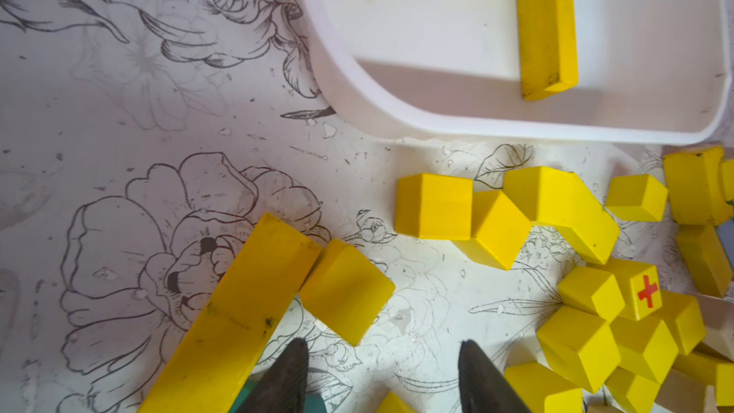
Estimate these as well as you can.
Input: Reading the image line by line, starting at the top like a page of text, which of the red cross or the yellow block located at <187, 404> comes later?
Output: The yellow block
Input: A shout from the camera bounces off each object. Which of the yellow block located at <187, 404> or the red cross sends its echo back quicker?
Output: The yellow block
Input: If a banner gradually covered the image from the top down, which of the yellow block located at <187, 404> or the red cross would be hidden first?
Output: The red cross
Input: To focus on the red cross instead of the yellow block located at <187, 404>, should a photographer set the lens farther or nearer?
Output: Farther
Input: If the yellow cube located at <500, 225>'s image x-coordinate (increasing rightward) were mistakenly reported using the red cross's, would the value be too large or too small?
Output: Too large
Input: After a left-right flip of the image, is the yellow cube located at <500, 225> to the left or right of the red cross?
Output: Right
